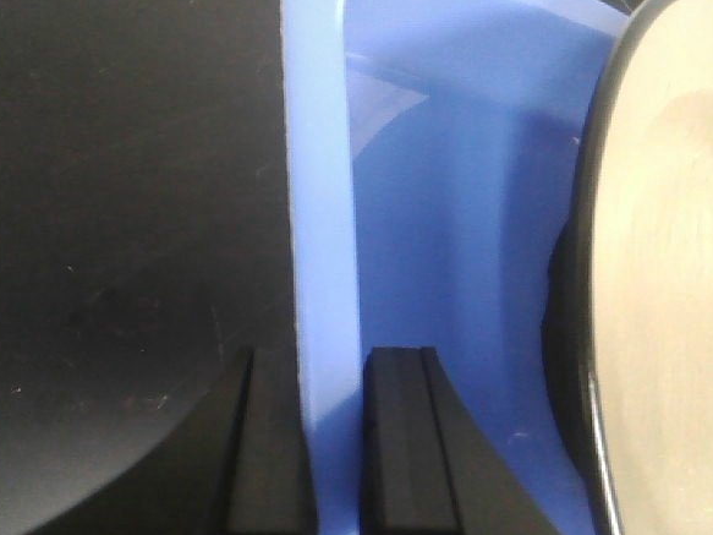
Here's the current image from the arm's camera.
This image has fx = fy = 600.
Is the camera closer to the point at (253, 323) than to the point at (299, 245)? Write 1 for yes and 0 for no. 0
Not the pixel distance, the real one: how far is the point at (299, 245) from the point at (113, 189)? 25.8 cm
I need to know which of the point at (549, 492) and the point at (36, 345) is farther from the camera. the point at (36, 345)
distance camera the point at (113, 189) 32.9 cm
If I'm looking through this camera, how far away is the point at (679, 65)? 17.8 cm
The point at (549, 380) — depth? 19.6 cm
